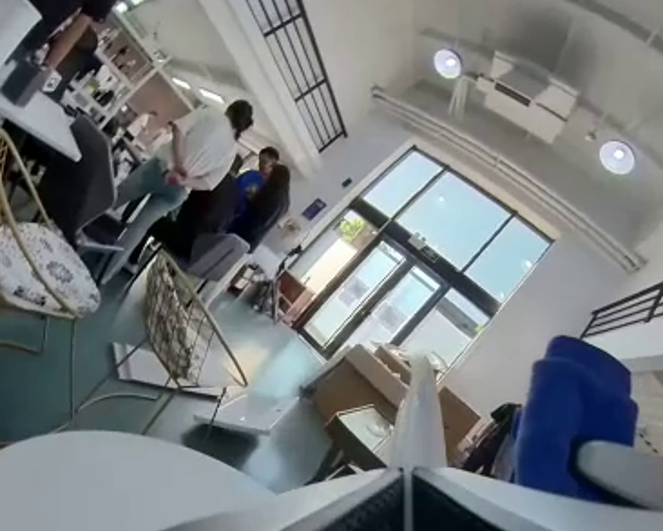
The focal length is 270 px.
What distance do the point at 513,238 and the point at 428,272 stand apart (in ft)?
5.559

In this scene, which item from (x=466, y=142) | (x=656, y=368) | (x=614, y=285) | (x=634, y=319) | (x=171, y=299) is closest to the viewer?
(x=171, y=299)

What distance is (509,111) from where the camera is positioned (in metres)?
3.768

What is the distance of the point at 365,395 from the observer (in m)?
2.336

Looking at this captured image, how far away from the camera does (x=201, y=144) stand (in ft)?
5.586

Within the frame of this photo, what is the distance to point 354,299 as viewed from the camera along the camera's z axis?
4727mm

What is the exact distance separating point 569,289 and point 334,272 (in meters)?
4.070

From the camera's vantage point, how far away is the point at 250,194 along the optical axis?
8.294 feet

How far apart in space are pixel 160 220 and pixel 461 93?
5.035 meters

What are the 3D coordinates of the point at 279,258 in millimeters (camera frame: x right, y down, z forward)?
(-858, -129, 4767)

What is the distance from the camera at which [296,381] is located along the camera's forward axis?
8.892ft

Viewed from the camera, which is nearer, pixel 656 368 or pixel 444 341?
pixel 656 368

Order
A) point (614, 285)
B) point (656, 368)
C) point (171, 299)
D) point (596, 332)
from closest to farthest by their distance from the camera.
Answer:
point (171, 299) < point (656, 368) < point (596, 332) < point (614, 285)

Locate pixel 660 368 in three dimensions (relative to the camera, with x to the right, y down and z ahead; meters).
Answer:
(2.543, 0.636, 1.064)

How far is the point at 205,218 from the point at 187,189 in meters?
0.244

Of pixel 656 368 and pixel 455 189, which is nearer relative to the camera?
pixel 656 368

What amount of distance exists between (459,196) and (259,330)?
4191 millimetres

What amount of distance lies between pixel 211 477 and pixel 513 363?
13.800 ft

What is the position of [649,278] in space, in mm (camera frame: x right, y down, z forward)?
(4373, -169, 2299)

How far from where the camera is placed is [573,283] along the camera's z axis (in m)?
3.355

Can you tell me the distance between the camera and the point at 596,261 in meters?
3.334

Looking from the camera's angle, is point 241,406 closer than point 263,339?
Yes

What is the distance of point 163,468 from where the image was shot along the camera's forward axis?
27.4cm
